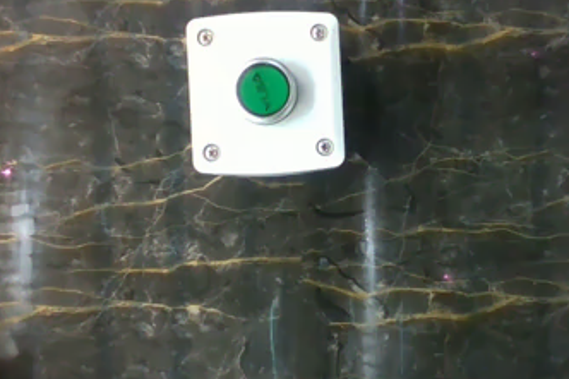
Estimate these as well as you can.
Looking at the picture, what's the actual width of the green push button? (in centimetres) ~2.5 cm
